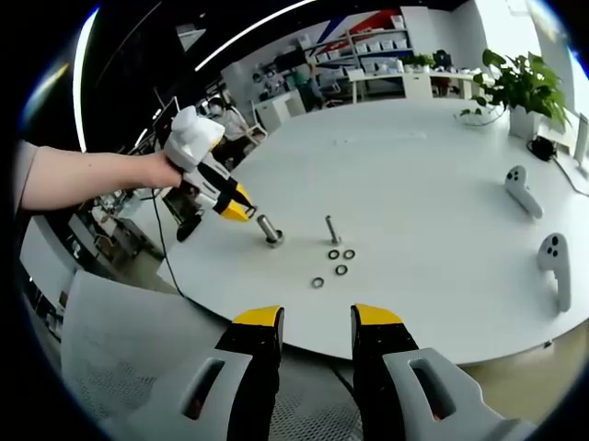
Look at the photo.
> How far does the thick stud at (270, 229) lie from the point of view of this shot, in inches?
Approximately 13.4 in
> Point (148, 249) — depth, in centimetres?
Approximately 224.2 cm
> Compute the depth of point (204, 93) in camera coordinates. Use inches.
Approximately 139.7 in
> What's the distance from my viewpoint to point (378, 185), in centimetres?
Approximately 38.8 cm
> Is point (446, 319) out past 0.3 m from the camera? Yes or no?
No
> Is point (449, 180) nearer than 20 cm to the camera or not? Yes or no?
No
